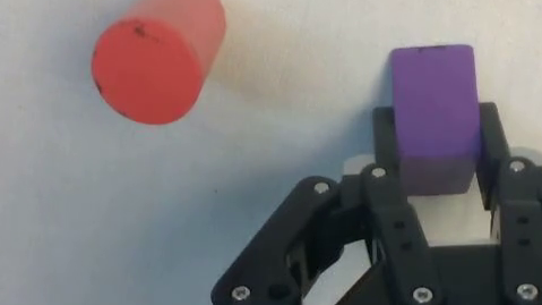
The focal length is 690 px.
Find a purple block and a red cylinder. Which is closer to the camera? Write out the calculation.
Purple block: pixel (433, 77), depth ~ 23.8 cm
Red cylinder: pixel (155, 57), depth ~ 18.0 cm
Compare the depths: 18.0 < 23.8
Answer: red cylinder
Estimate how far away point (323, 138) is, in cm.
25.9
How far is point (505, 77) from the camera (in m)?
0.250
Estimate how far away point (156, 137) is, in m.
0.256
